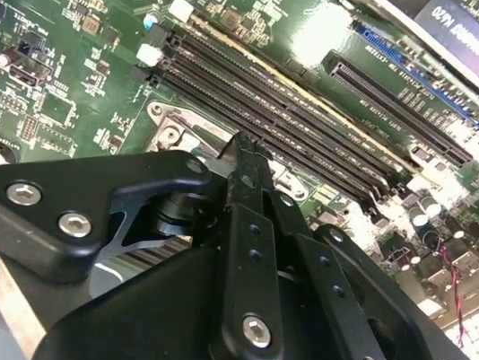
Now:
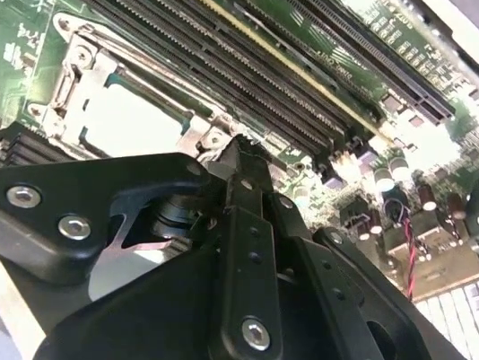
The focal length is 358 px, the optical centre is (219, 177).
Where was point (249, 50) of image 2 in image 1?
[310, 122]
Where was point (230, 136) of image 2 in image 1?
[290, 192]
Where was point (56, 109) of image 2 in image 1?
hidden
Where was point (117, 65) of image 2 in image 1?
[200, 142]
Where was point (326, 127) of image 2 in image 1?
[369, 176]
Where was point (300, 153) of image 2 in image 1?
[346, 200]
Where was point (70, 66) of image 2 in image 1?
[156, 144]
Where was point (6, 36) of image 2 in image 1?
[100, 123]
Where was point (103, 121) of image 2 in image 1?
hidden
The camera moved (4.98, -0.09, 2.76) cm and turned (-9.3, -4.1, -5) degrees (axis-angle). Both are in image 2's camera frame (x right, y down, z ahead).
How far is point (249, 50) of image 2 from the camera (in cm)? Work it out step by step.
Match in image 1: (310, 122)
Lens distortion: small
Without the rotation = (310, 122) rotated by (9.3, 4.1, 5) degrees = (349, 69)
Disparity in x = 349 - 249 = 100 px
Pixels from centre = 349 - 219 = 130 px
Depth = (focal length * move right - pixels from centre * move ahead) / disparity = (358 * 4.98 - 130 * 2.76) / 100 = (1782.84 - 358.8) / 100 = 1424.04 / 100 = 14.2 cm
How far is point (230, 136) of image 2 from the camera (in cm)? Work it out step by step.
Match in image 1: (290, 192)
Lens distortion: small
Without the rotation = (290, 192) rotated by (9.3, 4.1, 5) degrees = (318, 141)
Disparity in x = 318 - 230 = 88 px
Pixels from centre = 318 - 219 = 99 px
Depth = (focal length * move right - pixels from centre * move ahead) / disparity = (358 * 4.98 - 99 * 2.76) / 88 = (1782.84 - 273.24) / 88 = 1509.6 / 88 = 17.2 cm
